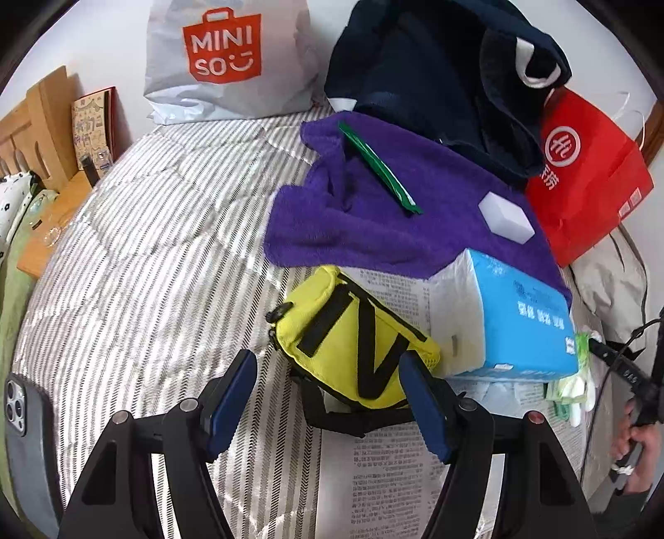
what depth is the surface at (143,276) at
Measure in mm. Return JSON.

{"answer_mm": 153}

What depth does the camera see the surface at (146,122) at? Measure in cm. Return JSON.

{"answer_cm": 35.9}

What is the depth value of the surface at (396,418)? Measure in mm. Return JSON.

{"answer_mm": 135}

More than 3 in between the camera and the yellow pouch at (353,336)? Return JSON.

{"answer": true}

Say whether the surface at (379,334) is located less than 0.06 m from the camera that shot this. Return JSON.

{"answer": false}

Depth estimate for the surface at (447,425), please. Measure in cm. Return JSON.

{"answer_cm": 6.4}

